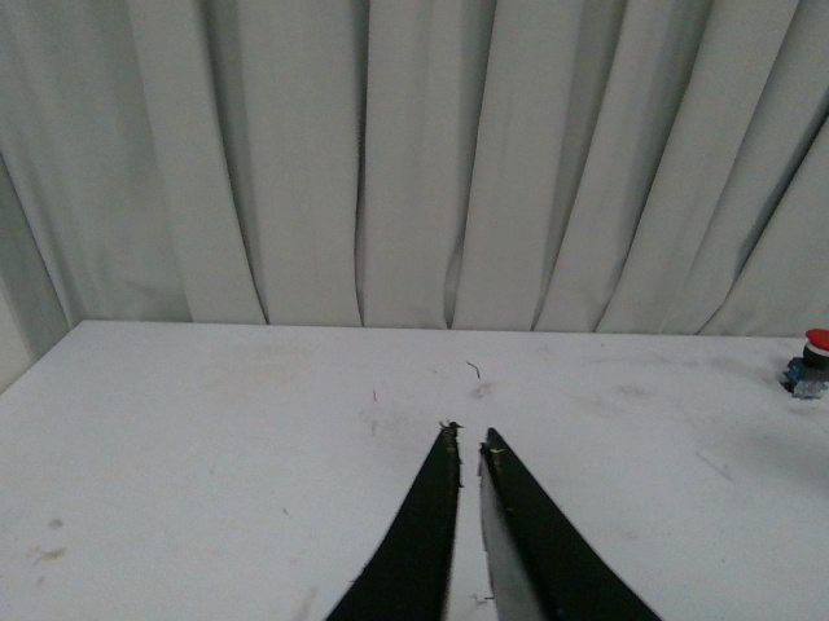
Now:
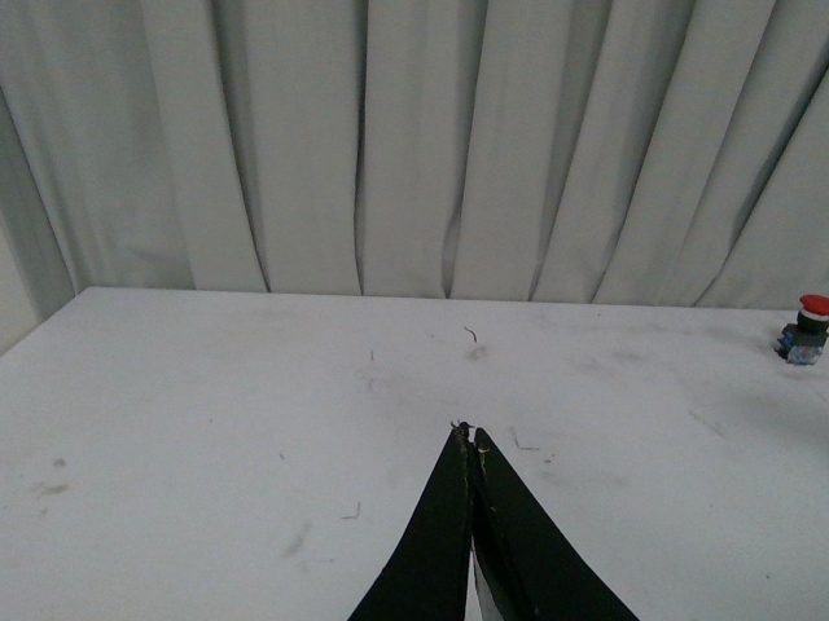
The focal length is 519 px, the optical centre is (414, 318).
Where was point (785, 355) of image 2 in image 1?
[791, 388]
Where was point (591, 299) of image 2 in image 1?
[594, 329]
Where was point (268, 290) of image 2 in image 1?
[267, 322]
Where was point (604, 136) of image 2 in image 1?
[609, 171]
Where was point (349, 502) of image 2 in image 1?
[355, 563]
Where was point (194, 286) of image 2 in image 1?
[191, 319]
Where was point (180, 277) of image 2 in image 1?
[177, 310]
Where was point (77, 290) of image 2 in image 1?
[71, 325]
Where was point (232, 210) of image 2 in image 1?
[229, 245]
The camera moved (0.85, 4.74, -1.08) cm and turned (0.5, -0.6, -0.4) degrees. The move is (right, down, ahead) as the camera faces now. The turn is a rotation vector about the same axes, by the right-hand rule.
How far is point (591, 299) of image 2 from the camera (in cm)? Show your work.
In image 1: (594, 329)
Lens distortion: small
Without the rotation = (594, 329) rotated by (-0.5, 0.6, 0.4) degrees = (600, 335)
Shift in y = 335 - 299 = 36 px
Pixels from centre = 335 - 318 = 17 px
Depth = (focal length * move down - pixels from centre * move ahead) / shift = (519 * 4.74 - 17 * (-1.08)) / 36 = (2460.06 - (-18.36)) / 36 = 2478.42 / 36 = 68.8 cm
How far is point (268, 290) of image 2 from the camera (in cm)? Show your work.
In image 1: (267, 322)
Lens distortion: small
Without the rotation = (267, 322) rotated by (-0.5, 0.6, 0.4) degrees = (273, 326)
Shift in y = 326 - 290 = 36 px
Pixels from centre = 326 - 318 = 8 px
Depth = (focal length * move down - pixels from centre * move ahead) / shift = (519 * 4.74 - 8 * (-1.08)) / 36 = (2460.06 - (-8.64)) / 36 = 2468.7 / 36 = 68.6 cm
